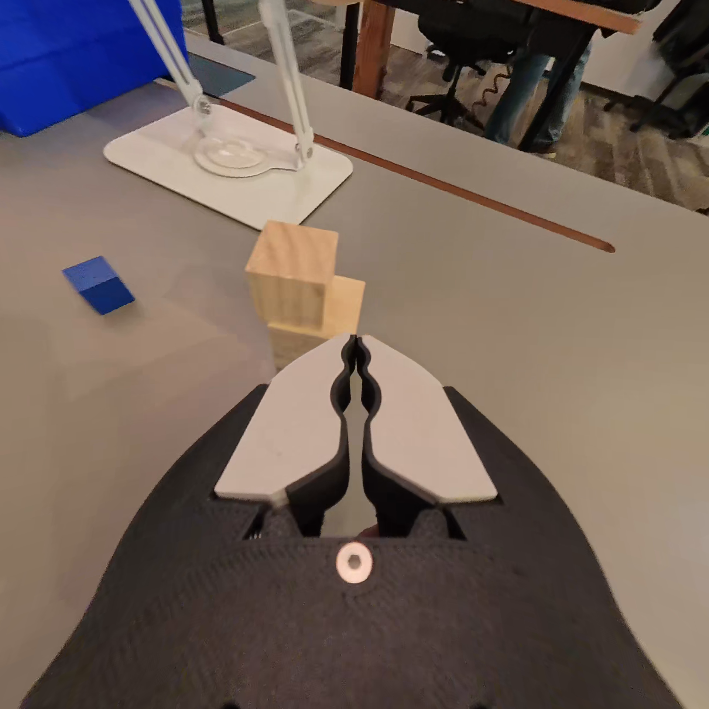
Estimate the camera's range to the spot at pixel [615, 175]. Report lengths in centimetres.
About 225.4 cm.
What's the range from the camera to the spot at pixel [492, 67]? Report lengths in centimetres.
Depth: 314.8 cm.
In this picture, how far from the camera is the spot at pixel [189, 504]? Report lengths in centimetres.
It's 6.2 cm away.
